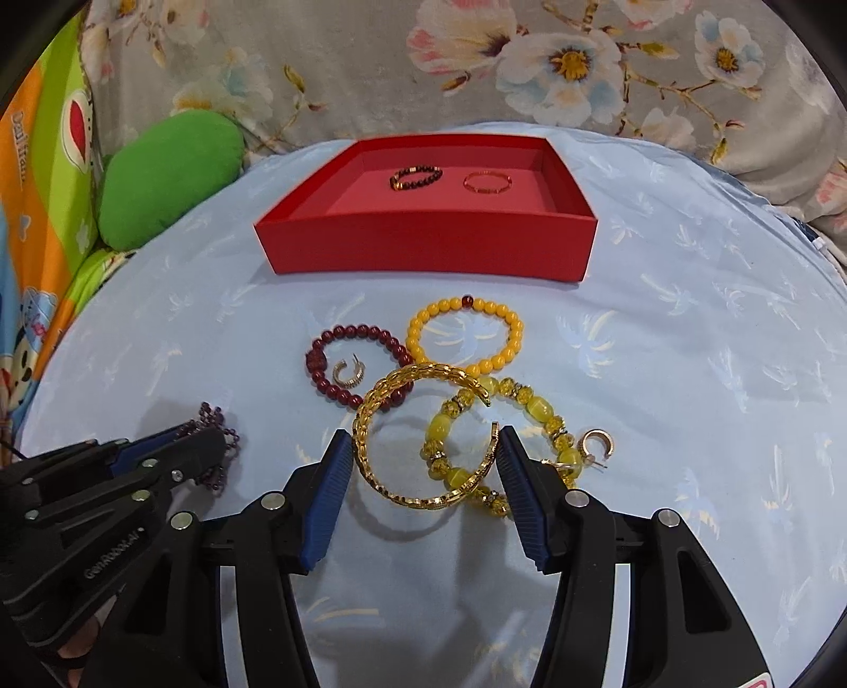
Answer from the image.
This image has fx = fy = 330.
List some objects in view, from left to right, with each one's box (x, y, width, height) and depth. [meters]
1. red box: [255, 133, 342, 149], 0.194 m
2. dark red bead bracelet: [305, 324, 108, 88], 0.181 m
3. orange bead bracelet: [406, 295, 118, 83], 0.167 m
4. yellow bead bracelet: [420, 376, 194, 141], 0.131 m

